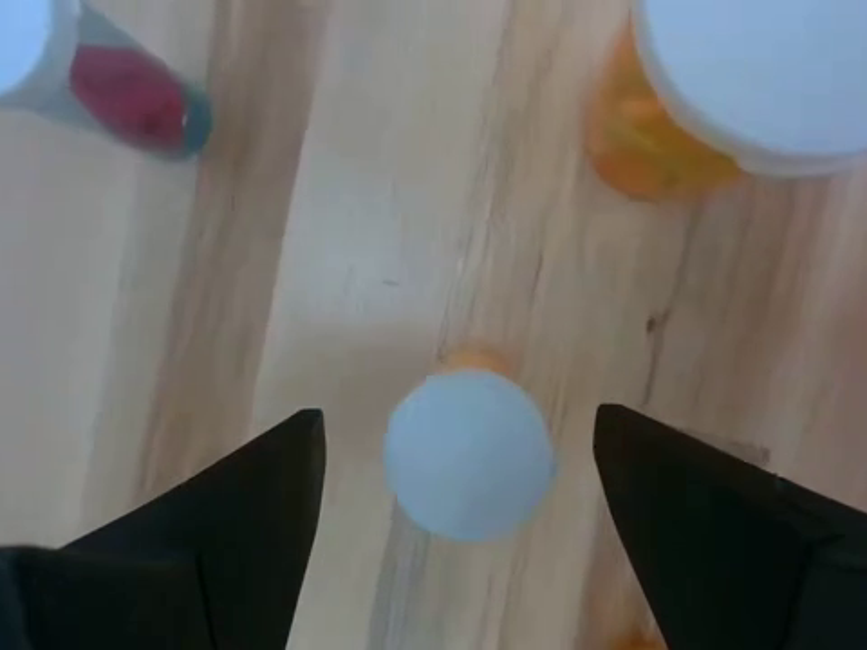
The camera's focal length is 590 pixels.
end effector lateral offset to the big orange bottle ... 0.039 m to the right
gap fingertips the white cap ... 0.018 m
